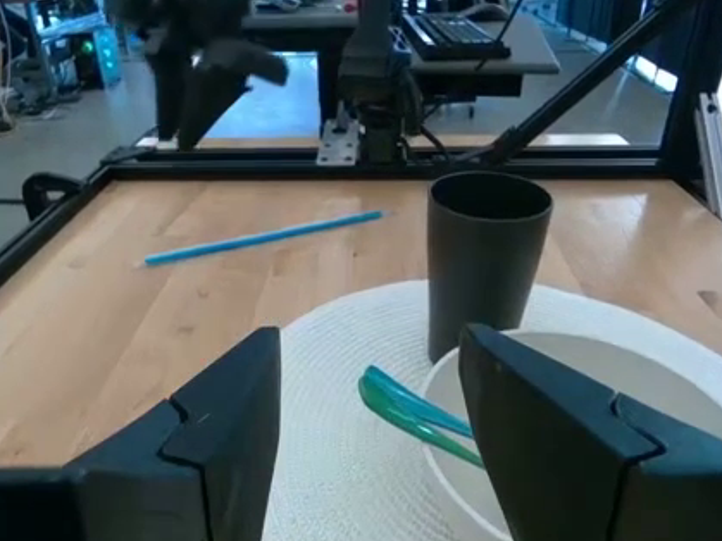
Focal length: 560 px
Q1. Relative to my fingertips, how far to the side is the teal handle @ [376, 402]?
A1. 17 millimeters to the right

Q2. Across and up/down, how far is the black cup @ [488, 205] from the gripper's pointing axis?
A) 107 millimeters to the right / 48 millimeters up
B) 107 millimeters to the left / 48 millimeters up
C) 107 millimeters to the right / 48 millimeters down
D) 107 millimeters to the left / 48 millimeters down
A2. C)

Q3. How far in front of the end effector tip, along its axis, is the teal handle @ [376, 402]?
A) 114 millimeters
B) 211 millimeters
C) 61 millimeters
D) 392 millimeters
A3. A)

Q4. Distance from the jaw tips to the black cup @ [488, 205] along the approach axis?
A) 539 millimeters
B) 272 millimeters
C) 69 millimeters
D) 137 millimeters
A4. B)

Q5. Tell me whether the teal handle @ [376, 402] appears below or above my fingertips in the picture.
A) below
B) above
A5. A)

